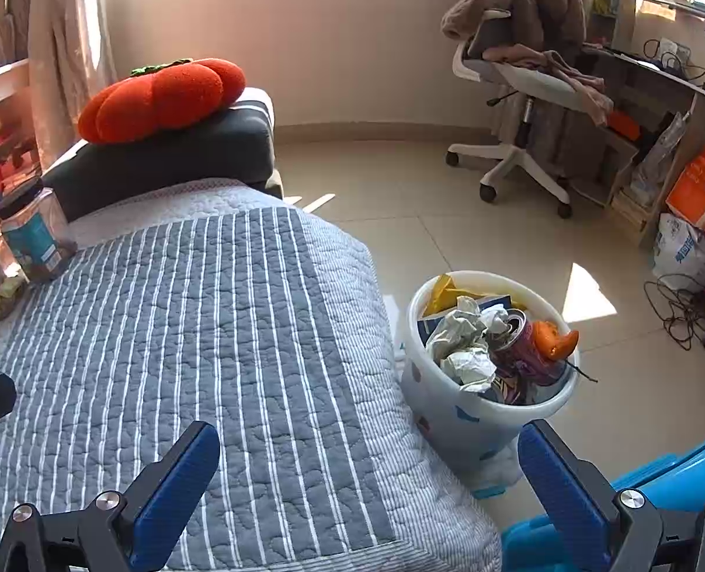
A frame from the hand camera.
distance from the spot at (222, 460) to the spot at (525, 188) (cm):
148.5
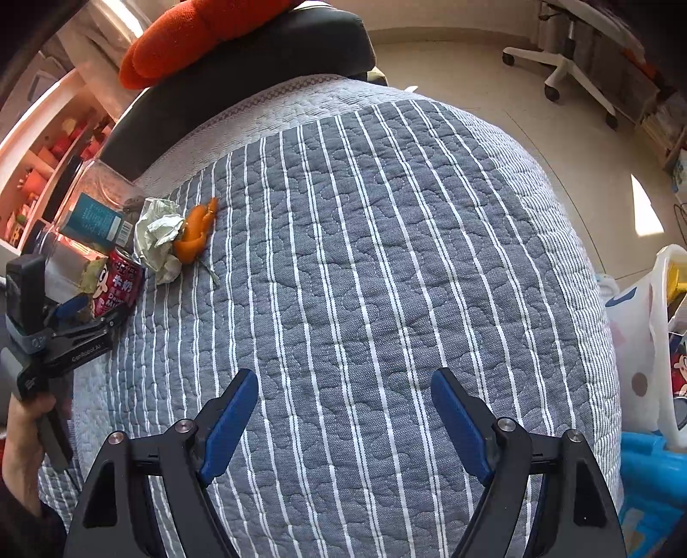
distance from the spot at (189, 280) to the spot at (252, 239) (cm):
7.9
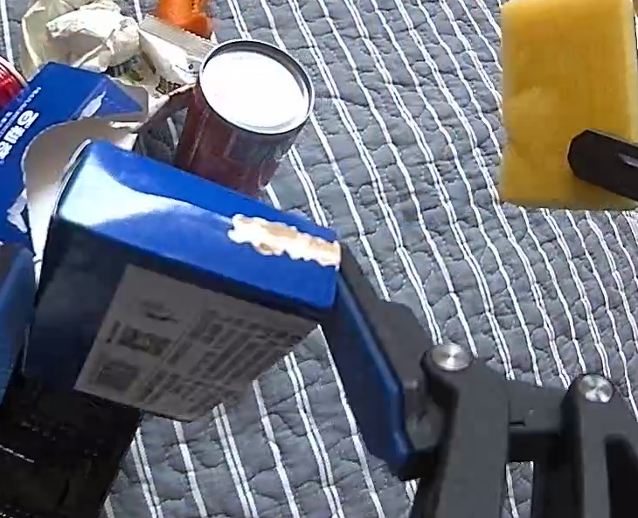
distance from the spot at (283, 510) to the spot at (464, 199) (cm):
21.3
